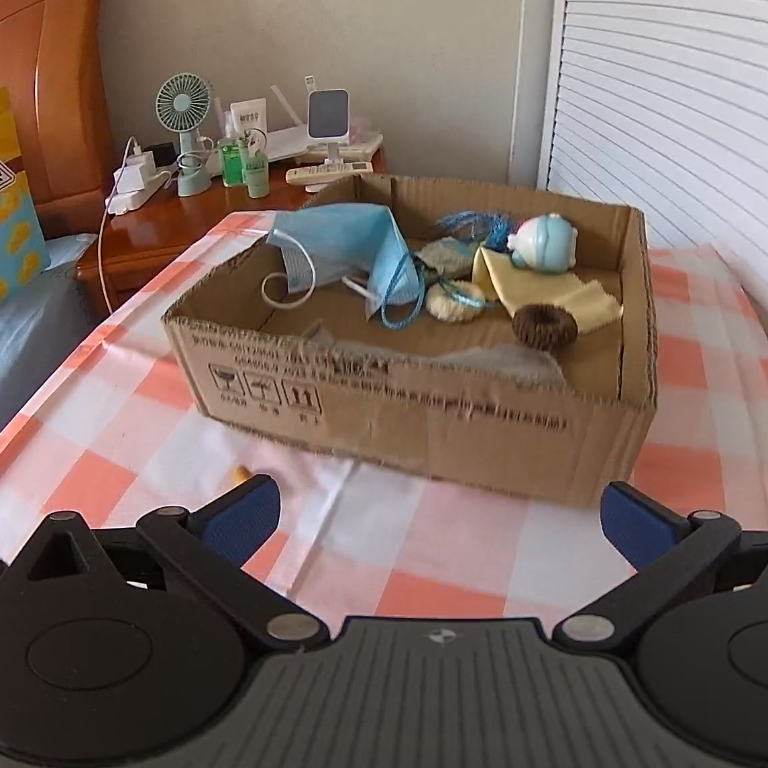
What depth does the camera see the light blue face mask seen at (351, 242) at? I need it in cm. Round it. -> 36 centimetres.
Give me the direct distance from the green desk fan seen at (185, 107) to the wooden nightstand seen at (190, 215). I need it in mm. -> 198 millimetres.
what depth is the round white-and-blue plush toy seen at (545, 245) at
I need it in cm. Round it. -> 37 centimetres.
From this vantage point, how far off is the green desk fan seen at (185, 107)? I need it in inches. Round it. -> 26 inches.
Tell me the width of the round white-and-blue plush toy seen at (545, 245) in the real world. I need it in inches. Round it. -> 2 inches.
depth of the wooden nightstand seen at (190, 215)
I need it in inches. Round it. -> 26 inches.
